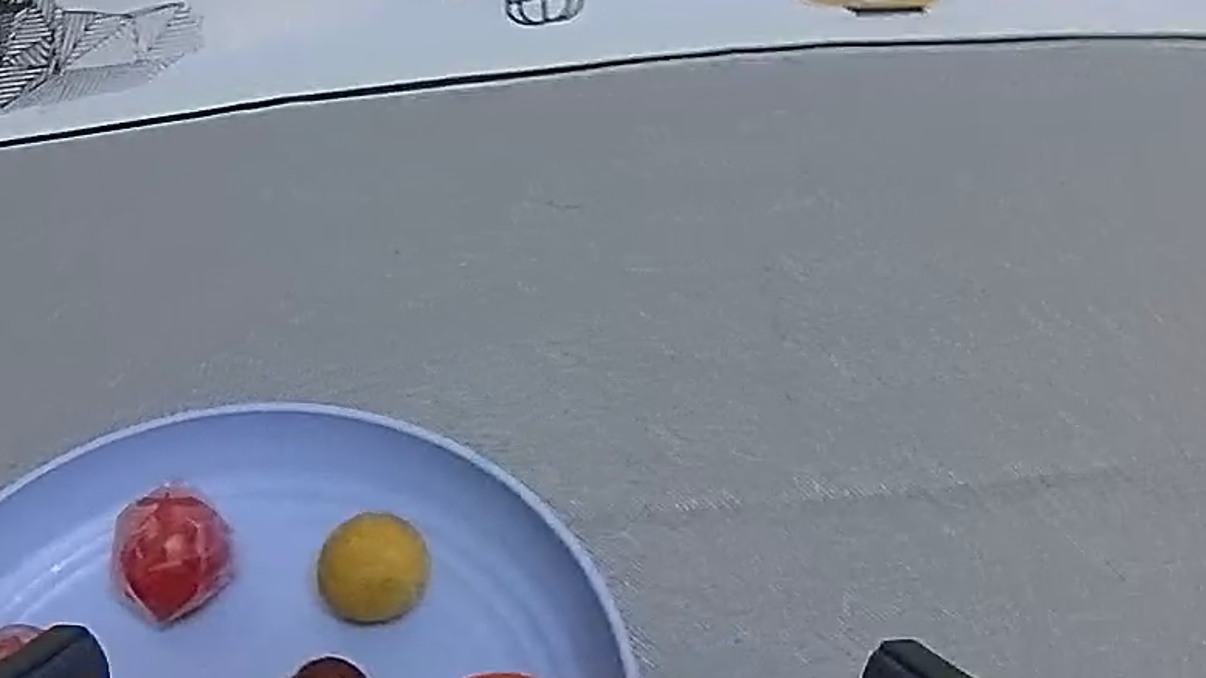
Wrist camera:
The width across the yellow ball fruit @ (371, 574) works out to 2.8 cm.
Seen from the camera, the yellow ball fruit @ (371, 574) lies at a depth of 26.9 cm.
